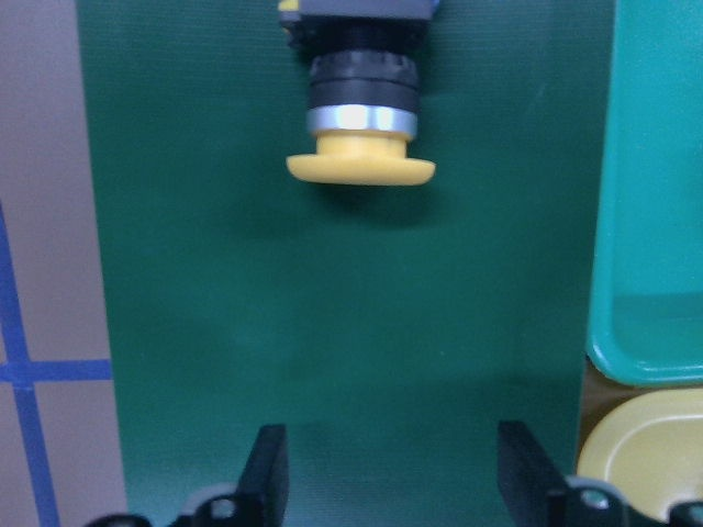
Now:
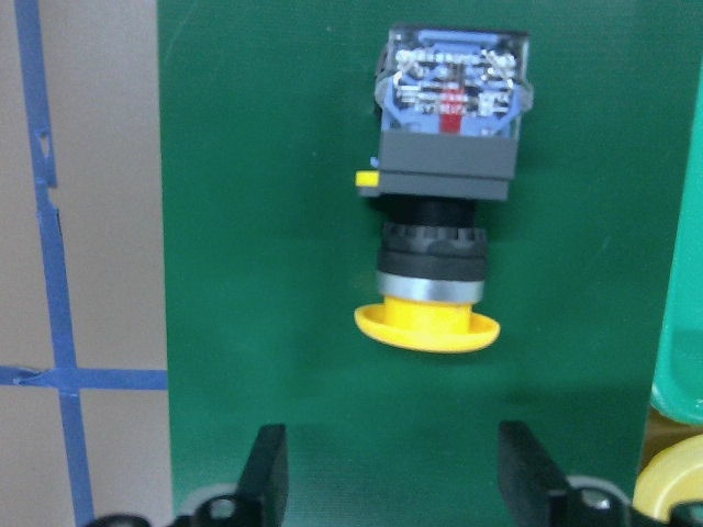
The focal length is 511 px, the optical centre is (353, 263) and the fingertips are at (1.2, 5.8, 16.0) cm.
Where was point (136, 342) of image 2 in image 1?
[89, 331]
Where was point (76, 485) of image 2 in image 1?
[37, 485]
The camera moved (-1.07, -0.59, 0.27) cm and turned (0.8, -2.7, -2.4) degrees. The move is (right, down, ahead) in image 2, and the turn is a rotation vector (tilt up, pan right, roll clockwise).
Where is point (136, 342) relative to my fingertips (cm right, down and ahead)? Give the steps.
In image 1: (89, 331)
Lens distortion: small
With the camera's turn undone = (89, 331) rotated by (-0.8, 2.7, 2.4) degrees = (116, 326)
Disparity in x = 116 - 136 = -20 px
Pixels from centre = 116 - 353 = -237 px
Depth = (focal length * move right - pixels from centre * move ahead) / disparity = (511 * (-1.07) - (-237) * 0.27) / (-20) = (-546.77 - (-63.99)) / (-20) = -482.78 / (-20) = 24.1 cm
Right of the camera = (x - centre x) * depth / focal length = (136 - 353) * 24.1 / 511 = -10.2 cm
Down from the camera = (y - centre y) * depth / focal length = (342 - 263) * 24.1 / 511 = 3.7 cm
From the fingertips = (right, down, depth) - fingertips = (-10.2, 3.7, 24.1) - (1.2, 5.8, 16.0) = (-11.4, -2.1, 8.1) cm
Is that point where the fingertips would close? no
